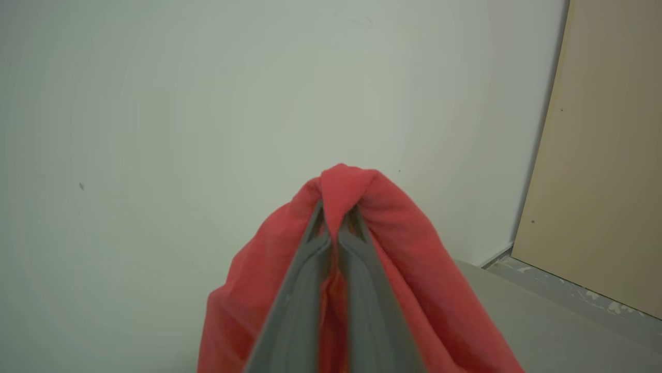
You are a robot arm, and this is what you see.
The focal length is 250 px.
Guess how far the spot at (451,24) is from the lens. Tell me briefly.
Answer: Around 60.3 cm.
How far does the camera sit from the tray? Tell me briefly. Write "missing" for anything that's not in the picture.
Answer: missing
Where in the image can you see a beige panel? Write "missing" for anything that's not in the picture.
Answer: (605,156)
